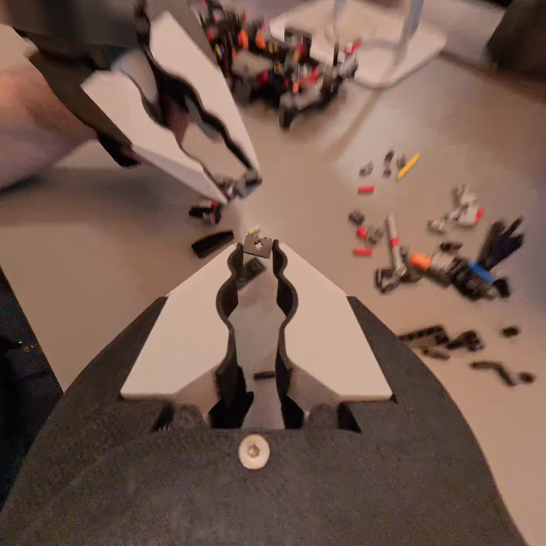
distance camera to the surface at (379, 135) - 312 millimetres
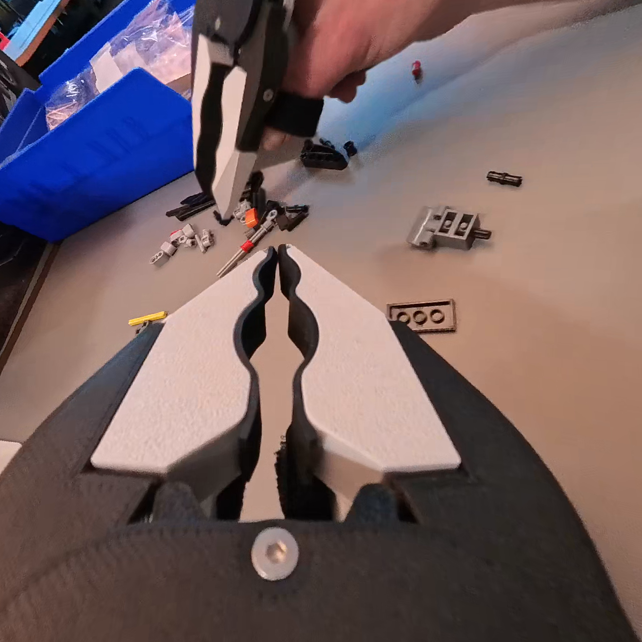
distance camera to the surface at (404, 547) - 54 millimetres
